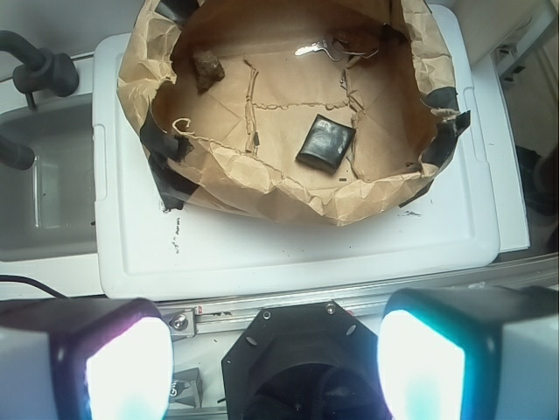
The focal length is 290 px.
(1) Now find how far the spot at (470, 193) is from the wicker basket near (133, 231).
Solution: Wicker basket not visible.
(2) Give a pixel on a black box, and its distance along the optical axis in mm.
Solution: (325, 142), 278 mm
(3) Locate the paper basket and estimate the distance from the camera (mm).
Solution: (262, 188), 183 mm
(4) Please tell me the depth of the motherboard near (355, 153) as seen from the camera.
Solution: No motherboard in view.
